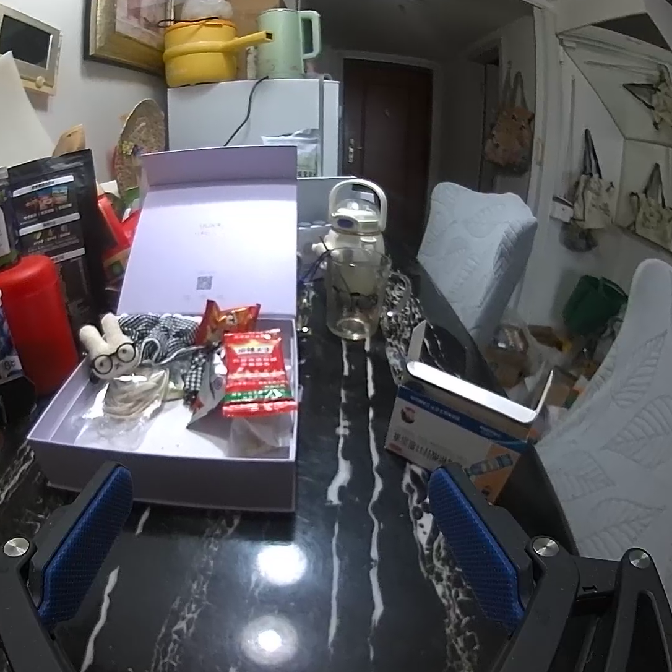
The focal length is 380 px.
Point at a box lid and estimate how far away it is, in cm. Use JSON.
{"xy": [218, 211], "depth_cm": 49.1}
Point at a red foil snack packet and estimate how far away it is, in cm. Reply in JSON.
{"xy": [235, 320], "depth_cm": 40.9}
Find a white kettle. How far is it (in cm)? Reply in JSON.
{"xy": [356, 219], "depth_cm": 53.7}
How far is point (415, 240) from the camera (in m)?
3.829
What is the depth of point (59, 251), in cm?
43.2
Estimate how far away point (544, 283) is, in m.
1.739
